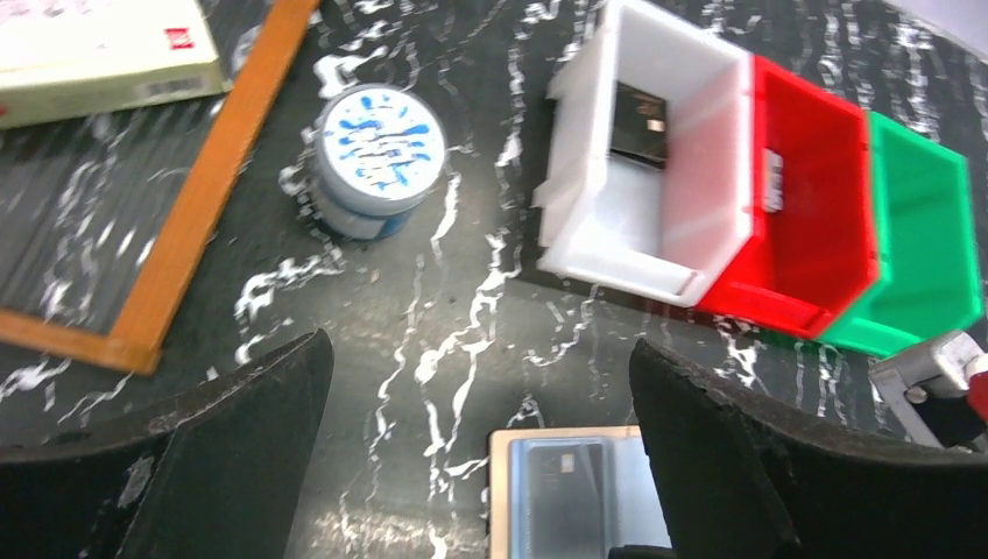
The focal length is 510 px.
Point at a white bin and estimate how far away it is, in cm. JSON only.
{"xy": [647, 227], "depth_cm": 38.7}
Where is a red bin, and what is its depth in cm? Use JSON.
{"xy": [801, 273], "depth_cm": 40.6}
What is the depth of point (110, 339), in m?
0.225
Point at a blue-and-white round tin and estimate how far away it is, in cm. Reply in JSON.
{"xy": [379, 160], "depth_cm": 24.8}
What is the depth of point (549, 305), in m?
0.347
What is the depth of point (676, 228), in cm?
37.1
